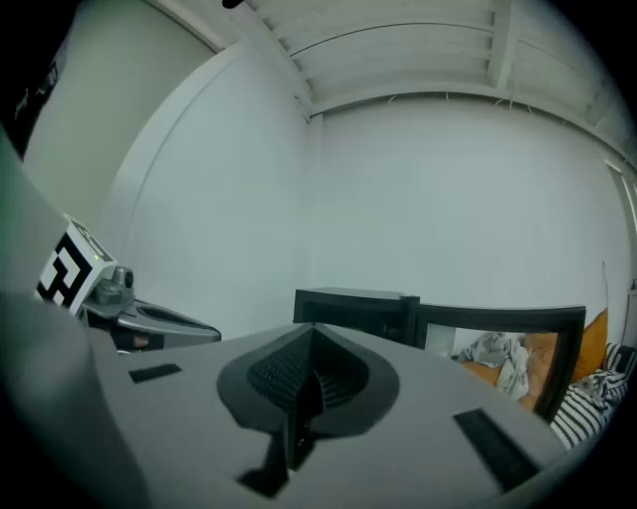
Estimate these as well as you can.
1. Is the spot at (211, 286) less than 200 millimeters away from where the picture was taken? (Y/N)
N
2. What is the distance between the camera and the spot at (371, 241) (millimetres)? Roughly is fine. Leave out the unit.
881
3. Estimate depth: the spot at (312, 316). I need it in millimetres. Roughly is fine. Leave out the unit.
497
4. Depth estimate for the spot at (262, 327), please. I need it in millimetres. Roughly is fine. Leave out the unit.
766
